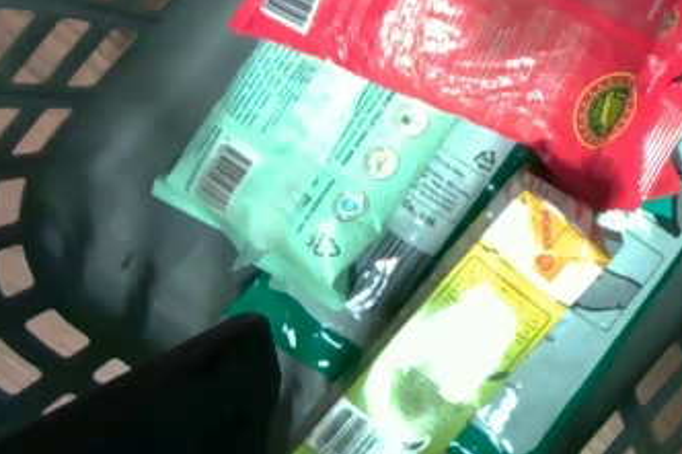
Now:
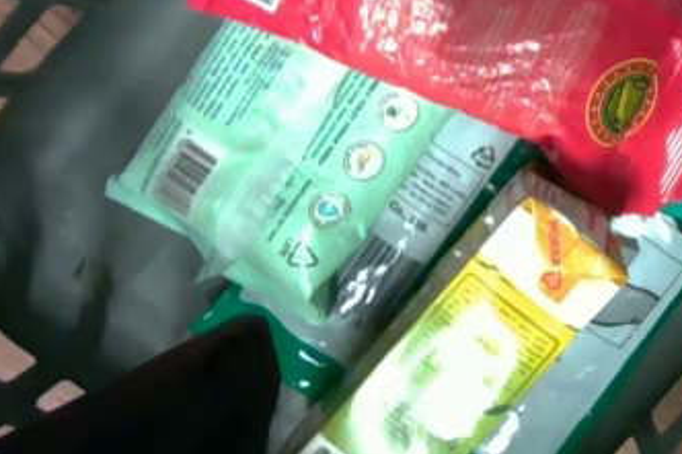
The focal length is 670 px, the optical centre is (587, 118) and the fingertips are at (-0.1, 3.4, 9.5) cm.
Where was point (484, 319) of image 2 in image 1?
[486, 295]
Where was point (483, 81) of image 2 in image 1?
[485, 92]
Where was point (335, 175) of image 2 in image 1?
[356, 175]
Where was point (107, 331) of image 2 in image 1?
[151, 316]
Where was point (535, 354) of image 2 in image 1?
[530, 326]
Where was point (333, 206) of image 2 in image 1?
[354, 202]
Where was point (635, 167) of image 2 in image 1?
[618, 167]
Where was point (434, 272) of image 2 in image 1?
[441, 262]
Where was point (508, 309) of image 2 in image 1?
[507, 287]
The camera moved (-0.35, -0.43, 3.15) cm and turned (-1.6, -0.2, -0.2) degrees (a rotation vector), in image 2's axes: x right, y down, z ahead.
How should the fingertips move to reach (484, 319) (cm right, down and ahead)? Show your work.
Match in image 1: (486, 295)
Lens distortion: small
Without the rotation = (486, 295) rotated by (1.6, 0.2, 0.2) degrees = (489, 275)
Disparity in y = 275 − 319 = -44 px
Pixels from centre = 275 − 118 = 157 px
Depth = (focal length × move down − pixels from centre × move ahead) / disparity = (670 × (-0.43) − 157 × 3.15) / (-44) = (-288.1 − 494.55) / (-44) = -782.65 / (-44) = 17.8 cm
Right of the camera = (x − centre x) × depth / focal length = (484 − 587) × 17.8 / 670 = -2.7 cm
Down from the camera = (y − centre y) × depth / focal length = (319 − 118) × 17.8 / 670 = 5.3 cm
From the fingertips = (right, down, depth) − fingertips = (-2.7, 5.3, 17.8) − (-0.1, 3.4, 9.5) = (-2.6, 1.9, 8.3) cm
Between the fingers? no
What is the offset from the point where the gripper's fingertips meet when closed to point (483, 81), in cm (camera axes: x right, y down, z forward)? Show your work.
Match in image 1: (485, 92)
Lens distortion: small
Without the rotation = (485, 92) rotated by (1.6, 0.2, 0.2) degrees = (487, 73)
Disparity in y = 73 − 81 = -8 px, too small to triangulate
Estimated depth ≈ 19.2 cm
Right of the camera = (x − centre x) × depth / focal length = (483 − 587) × 19.2 / 670 = -3.0 cm
Down from the camera = (y − centre y) × depth / focal length = (81 − 118) × 19.2 / 670 = -1.1 cm
From the fingertips = (right, down, depth) − fingertips = (-3.0, -1.1, 19.2) − (-0.1, 3.4, 9.5) = (-2.9, -4.5, 9.7) cm
Between the fingers? no
